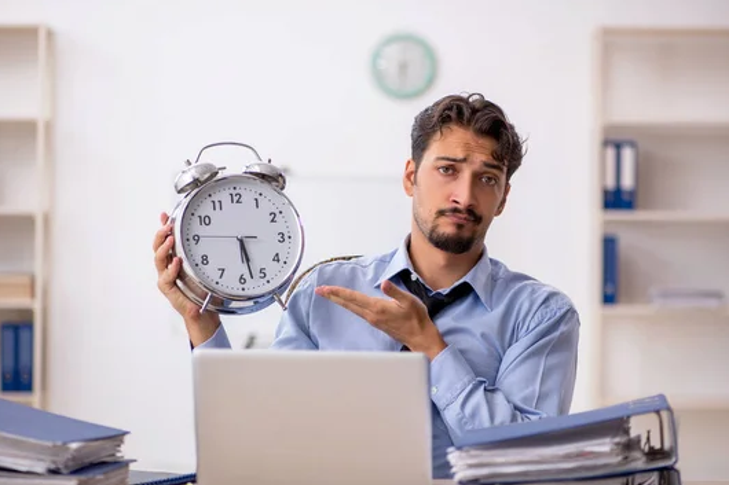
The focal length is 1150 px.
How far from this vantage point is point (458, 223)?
2157 mm

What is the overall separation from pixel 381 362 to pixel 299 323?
855 millimetres

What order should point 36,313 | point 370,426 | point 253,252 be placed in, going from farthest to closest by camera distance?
point 36,313
point 253,252
point 370,426

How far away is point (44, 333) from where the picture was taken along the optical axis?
4.70 metres

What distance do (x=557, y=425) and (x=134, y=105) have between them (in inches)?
142

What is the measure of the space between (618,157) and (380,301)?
286 cm

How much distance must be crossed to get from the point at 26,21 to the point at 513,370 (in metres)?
3.29

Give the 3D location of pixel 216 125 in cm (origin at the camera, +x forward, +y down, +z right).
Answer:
(469, -48, -61)

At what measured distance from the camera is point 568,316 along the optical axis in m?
2.18

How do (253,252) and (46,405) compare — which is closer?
(253,252)

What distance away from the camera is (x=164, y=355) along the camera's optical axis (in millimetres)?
4674

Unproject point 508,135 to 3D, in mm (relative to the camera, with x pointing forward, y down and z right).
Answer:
(2189, -205, 274)

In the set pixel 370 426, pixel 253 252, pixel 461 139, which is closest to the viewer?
pixel 370 426

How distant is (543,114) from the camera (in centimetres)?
469

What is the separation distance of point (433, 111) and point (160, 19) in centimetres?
272

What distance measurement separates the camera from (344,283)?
2.34m

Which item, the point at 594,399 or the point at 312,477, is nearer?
the point at 312,477

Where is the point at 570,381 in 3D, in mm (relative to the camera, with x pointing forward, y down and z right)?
(2136, 258, 382)

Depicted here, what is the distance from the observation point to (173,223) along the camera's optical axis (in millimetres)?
1720

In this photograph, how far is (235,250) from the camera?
171cm

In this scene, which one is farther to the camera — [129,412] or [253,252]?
[129,412]

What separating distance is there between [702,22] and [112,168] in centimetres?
250

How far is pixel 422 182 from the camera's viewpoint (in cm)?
223
